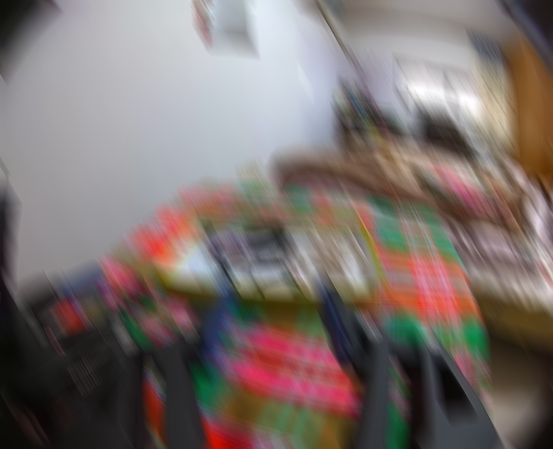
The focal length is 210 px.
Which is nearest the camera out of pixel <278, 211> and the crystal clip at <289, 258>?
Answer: The crystal clip at <289, 258>.
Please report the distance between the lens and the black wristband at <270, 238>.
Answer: 34.0 centimetres.
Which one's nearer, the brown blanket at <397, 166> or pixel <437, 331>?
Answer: Pixel <437, 331>.
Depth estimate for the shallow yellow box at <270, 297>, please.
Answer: 22.0 centimetres.
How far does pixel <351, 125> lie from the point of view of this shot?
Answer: 214.9 centimetres.
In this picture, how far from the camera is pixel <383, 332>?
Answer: 7.0 centimetres.
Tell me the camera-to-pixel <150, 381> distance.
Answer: 14.4 centimetres.
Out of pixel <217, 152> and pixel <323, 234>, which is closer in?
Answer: Pixel <323, 234>.
